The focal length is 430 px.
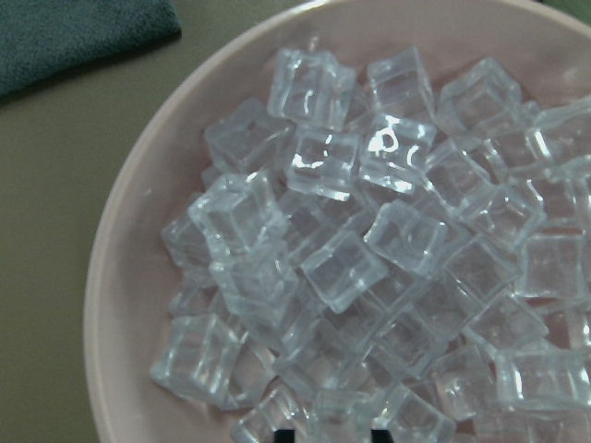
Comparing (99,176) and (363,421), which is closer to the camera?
(363,421)

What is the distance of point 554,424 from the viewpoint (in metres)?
0.16

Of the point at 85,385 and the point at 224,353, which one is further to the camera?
the point at 85,385

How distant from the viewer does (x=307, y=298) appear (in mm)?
162

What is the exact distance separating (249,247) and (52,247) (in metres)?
0.12

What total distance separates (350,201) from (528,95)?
78 millimetres

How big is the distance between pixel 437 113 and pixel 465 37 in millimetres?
28

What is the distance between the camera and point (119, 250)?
0.13m

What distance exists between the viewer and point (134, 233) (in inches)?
5.18

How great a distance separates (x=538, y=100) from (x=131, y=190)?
0.485ft

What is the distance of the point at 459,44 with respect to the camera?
15.3cm

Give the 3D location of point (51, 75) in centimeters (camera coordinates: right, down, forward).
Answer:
(-12.6, -7.4, 21.8)

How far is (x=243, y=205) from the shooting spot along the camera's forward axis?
0.14 metres

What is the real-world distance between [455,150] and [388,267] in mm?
53

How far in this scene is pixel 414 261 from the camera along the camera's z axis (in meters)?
0.17

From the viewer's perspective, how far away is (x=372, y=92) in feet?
0.53

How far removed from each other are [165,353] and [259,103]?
0.09m

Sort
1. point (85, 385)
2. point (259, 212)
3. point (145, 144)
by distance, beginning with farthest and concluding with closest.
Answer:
point (85, 385) → point (259, 212) → point (145, 144)

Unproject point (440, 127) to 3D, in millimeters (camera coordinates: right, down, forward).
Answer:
(55, -36, 165)

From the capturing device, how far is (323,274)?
16.1 cm

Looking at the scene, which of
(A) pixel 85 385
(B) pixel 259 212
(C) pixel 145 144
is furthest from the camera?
(A) pixel 85 385

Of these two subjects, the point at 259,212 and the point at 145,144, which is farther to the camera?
the point at 259,212

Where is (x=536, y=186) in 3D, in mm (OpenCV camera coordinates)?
(93, -13, 165)
